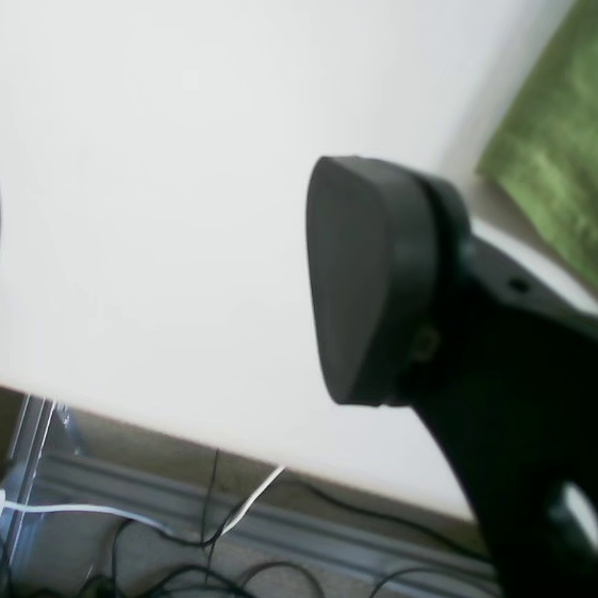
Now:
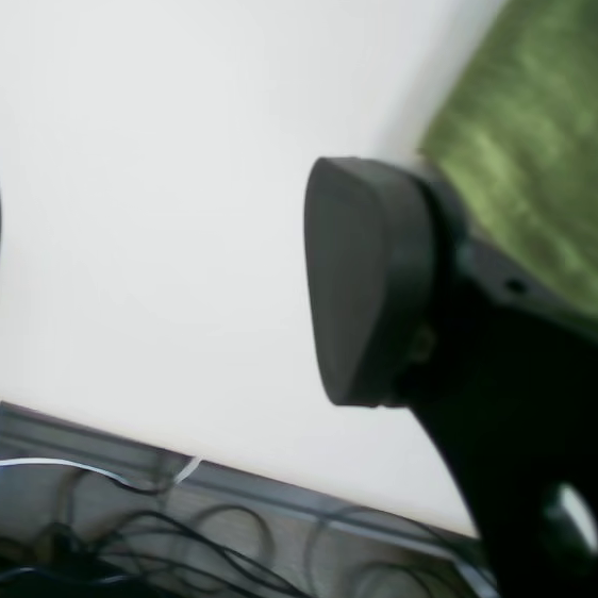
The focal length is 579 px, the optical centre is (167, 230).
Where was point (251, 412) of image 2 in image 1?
[325, 419]
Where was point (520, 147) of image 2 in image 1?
[578, 165]
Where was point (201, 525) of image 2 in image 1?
[249, 582]
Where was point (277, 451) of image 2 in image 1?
[352, 457]
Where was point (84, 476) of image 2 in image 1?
[128, 525]
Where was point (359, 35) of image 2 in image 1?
[413, 69]
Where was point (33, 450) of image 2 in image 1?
[77, 497]
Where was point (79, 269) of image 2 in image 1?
[155, 287]
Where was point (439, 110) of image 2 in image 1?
[495, 133]
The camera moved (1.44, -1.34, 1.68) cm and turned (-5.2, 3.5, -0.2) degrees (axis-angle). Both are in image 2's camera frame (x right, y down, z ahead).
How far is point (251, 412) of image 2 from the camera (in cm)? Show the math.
Match in image 1: (325, 419)
Lens distortion: small
Corrected for the turn = (325, 419) rotated by (5.2, -3.5, 0.2) degrees = (284, 361)
Shift in y = 361 - 412 = -51 px
Pixels from centre = 361 - 230 = 131 px
Depth = (focal length × move down - pixels from centre × move ahead) / shift = (579 × (-1.34) - 131 × 1.68) / (-51) = (-775.86 - 220.08) / (-51) = -995.94 / (-51) = 19.5 cm
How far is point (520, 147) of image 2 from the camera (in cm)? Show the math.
Match in image 1: (578, 165)
Lens distortion: small
Corrected for the turn = (578, 165) rotated by (5.2, -3.5, 0.2) degrees = (532, 116)
Shift in y = 116 - 147 = -31 px
Pixels from centre = 116 - 230 = -114 px
Depth = (focal length × move down - pixels from centre × move ahead) / shift = (579 × (-1.34) - (-114) × 1.68) / (-31) = (-775.86 - (-191.52)) / (-31) = -584.34 / (-31) = 18.8 cm
